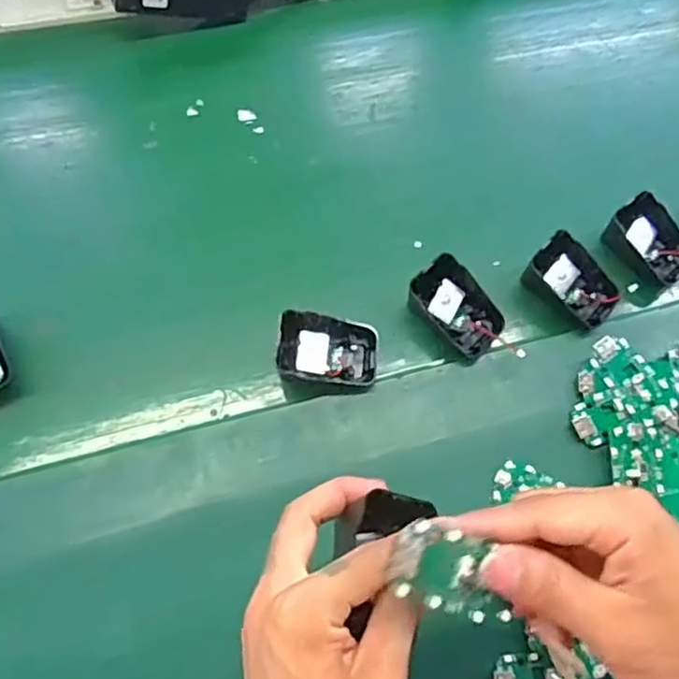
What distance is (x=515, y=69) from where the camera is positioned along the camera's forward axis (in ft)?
1.925

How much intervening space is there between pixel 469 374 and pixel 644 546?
20.1cm

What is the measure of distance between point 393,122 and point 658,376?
30.4 centimetres

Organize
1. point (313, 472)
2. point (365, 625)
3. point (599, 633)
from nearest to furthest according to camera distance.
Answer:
point (599, 633) < point (365, 625) < point (313, 472)

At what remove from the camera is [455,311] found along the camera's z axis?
1.533 ft

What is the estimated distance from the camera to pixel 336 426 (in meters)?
0.440

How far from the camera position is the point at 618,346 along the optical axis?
0.442m

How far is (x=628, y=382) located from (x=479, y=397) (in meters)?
0.102

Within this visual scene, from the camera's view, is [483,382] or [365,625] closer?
[365,625]

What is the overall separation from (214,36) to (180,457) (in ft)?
1.287

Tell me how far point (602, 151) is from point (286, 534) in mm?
440

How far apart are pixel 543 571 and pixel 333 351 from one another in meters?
0.227

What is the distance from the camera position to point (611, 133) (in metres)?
0.579

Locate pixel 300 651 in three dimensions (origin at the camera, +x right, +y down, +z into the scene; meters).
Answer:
(-0.014, 0.119, 0.269)

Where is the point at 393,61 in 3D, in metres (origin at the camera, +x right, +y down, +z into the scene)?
(0.049, -0.256, 0.587)

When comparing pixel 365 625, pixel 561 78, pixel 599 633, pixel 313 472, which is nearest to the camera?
pixel 599 633

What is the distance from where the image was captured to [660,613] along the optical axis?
25.8 cm

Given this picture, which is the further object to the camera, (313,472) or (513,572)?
(313,472)

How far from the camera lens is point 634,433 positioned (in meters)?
0.420

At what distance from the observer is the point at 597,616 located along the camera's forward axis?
263 mm

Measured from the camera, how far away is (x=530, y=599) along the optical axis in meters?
0.275

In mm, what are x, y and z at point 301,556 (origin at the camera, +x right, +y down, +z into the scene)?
(-16, 96, 310)

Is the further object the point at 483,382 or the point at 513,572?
the point at 483,382
